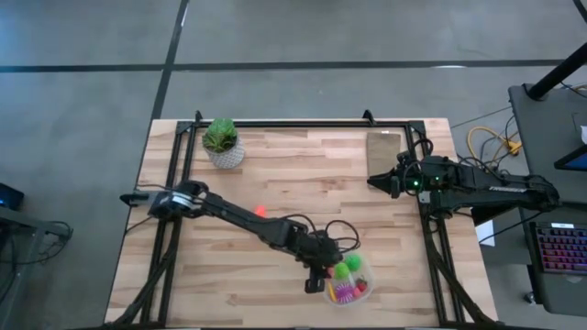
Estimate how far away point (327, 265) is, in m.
0.86
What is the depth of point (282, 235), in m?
0.71
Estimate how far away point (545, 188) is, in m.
0.74
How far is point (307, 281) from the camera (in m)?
0.78
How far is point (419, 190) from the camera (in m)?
0.81
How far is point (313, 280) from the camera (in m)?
0.77
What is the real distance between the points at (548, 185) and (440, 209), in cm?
27.6
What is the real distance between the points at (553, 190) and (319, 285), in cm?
68.3
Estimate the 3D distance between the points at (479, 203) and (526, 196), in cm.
11.7
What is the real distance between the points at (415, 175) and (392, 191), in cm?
9.2
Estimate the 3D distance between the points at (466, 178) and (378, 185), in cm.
22.1
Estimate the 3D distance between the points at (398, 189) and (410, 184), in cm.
6.5
